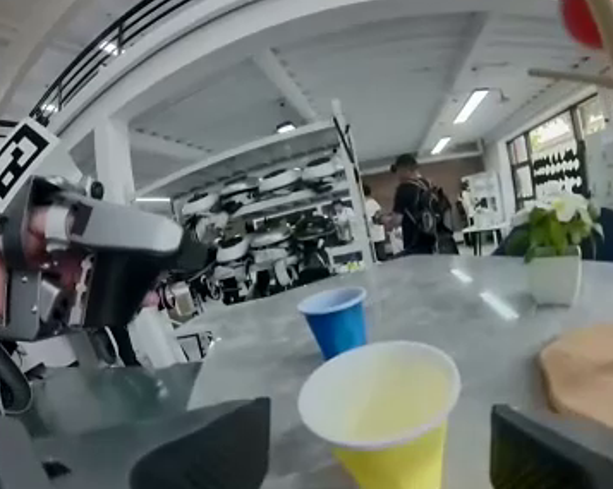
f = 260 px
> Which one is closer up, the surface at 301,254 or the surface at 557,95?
Depth-wise, of the surface at 301,254 and the surface at 557,95, the nearer is the surface at 301,254.
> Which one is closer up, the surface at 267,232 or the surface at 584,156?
Depth-wise, of the surface at 267,232 and the surface at 584,156, the nearer is the surface at 267,232.
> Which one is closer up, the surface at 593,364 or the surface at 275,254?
Depth-wise, of the surface at 593,364 and the surface at 275,254, the nearer is the surface at 593,364.
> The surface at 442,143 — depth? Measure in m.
The depth of the surface at 442,143 is 4.73 m.
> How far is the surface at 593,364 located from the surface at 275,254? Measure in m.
A string stretched from the surface at 593,364 to the surface at 275,254 would measure 1.79 m.
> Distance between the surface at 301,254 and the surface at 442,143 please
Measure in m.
The segment joining the surface at 301,254 and the surface at 442,143 has a length of 4.59 m.
